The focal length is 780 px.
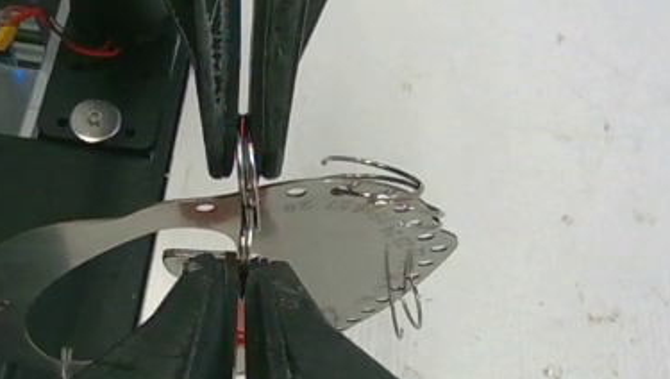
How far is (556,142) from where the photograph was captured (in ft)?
1.661

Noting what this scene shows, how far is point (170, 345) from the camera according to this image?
96 mm

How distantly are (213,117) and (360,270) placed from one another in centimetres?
5.2

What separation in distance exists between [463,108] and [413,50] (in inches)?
2.02

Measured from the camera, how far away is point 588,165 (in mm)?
503

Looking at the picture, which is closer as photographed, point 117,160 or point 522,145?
point 117,160

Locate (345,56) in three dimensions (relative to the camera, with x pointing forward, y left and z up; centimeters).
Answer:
(50.7, -0.6, 8.7)

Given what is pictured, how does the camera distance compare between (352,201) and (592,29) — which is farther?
(592,29)

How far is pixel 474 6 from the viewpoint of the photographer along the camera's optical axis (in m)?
0.546

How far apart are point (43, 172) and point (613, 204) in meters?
0.342

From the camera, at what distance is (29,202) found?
0.419 m

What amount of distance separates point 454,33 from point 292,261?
399mm

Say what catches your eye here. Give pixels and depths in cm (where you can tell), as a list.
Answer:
- red key [240, 134]: 14.6 cm
- keyring [363, 240]

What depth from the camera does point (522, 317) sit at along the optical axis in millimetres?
449

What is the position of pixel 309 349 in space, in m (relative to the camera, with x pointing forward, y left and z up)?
(0.097, 0.003, -0.020)

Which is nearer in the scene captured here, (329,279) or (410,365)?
(329,279)

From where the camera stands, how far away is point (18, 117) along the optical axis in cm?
44.4

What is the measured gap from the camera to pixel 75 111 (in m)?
0.444
